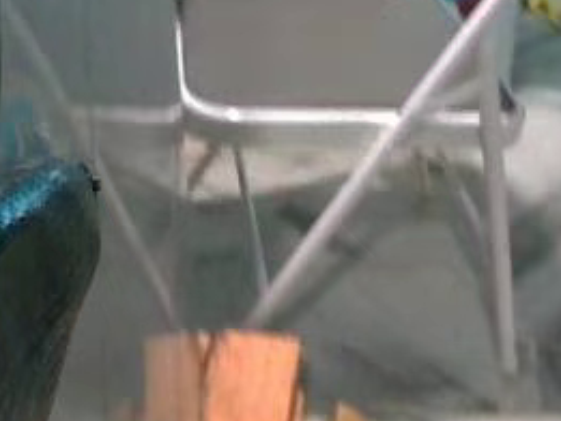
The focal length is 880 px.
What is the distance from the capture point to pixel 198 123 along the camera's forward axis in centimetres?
87.0

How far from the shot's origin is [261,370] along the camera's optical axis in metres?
0.875

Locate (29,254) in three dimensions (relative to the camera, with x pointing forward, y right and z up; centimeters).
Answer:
(8.1, -2.3, -0.4)

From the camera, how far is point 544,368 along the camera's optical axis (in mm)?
1131

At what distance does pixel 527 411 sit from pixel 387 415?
0.568ft

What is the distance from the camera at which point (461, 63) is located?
832 mm

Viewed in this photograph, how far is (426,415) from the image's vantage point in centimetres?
106.0

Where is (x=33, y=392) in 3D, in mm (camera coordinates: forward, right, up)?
(84, -23, -17)

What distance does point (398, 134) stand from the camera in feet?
2.825

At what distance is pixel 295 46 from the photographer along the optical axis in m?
0.976

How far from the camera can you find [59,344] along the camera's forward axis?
0.094 meters

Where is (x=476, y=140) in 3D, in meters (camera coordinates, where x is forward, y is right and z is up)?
(0.911, 0.206, 0.073)

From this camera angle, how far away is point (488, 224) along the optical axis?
96.3 cm
